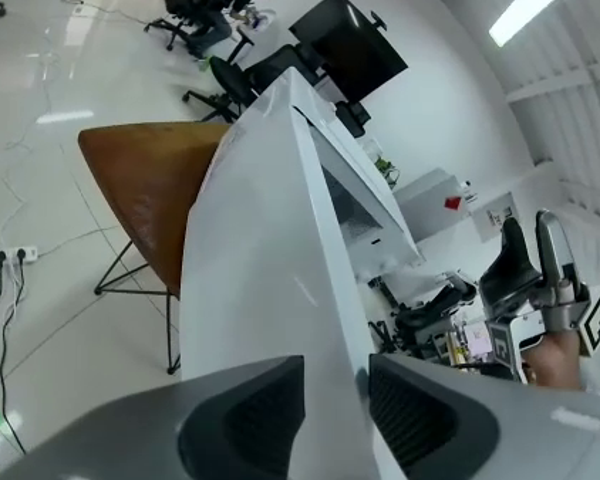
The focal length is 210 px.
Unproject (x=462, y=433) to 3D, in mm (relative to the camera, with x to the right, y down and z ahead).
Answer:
(38, 48, 31)

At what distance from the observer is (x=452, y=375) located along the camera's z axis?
5.3 centimetres

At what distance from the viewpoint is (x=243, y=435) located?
50 mm

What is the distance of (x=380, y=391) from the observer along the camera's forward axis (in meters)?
0.07

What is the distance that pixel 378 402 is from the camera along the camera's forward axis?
7.4 cm

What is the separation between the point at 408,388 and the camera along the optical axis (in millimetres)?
56

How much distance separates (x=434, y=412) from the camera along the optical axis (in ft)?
0.14

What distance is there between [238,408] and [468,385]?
69mm

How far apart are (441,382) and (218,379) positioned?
7.1 centimetres

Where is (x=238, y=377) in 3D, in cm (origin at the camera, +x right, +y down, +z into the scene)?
(-2.2, 4.5, 6.3)

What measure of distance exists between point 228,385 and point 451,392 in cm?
6.6

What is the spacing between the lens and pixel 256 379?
0.06 meters

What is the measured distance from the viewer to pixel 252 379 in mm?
61

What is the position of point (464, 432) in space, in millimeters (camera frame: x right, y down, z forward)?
(39, 48, 31)

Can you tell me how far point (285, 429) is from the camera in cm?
6.7
